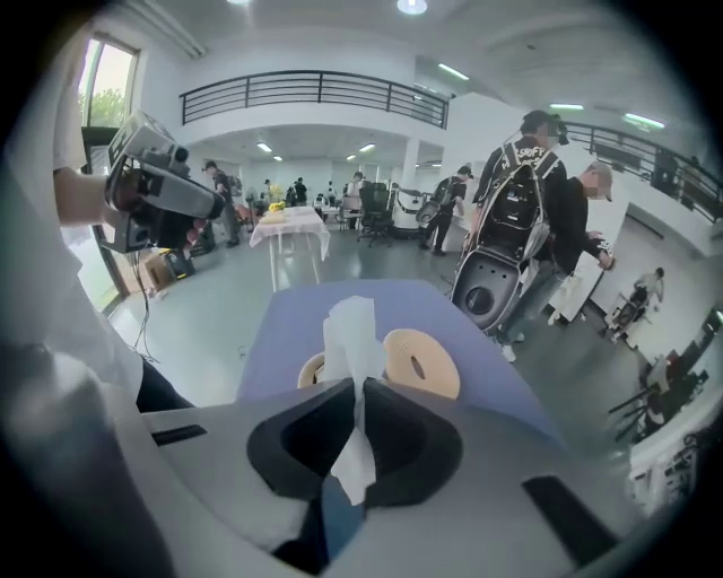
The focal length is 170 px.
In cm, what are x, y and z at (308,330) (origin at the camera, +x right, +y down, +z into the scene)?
(-14.3, 10.7, 43.5)

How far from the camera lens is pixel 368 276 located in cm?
228.4

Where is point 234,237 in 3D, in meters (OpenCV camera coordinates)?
(-2.597, -1.071, 2.871)

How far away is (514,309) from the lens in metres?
1.145

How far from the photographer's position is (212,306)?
1550 mm

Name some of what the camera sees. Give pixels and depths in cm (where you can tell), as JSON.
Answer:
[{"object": "tissue", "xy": [353, 340]}, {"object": "box", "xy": [308, 369], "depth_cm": 26.1}]

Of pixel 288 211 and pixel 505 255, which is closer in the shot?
pixel 505 255

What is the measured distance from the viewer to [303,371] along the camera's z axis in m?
0.256

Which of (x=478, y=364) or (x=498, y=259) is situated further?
(x=498, y=259)

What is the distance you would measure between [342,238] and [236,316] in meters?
2.497

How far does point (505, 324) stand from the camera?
1.224m

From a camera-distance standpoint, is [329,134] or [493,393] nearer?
[493,393]

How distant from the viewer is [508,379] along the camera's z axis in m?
0.327

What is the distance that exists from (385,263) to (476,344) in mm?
2294

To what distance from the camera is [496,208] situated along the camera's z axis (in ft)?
2.169

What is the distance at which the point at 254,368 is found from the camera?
0.321 meters

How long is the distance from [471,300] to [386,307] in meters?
0.705

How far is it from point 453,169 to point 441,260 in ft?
6.862
